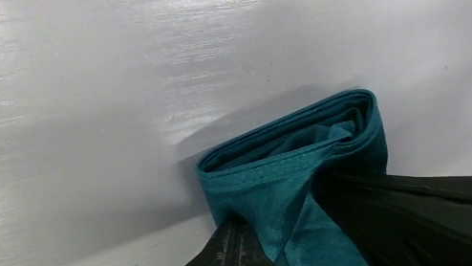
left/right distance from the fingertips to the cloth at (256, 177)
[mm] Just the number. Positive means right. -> 8
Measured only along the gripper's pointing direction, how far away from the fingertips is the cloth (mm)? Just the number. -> 11
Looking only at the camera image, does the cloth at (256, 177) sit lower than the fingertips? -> no
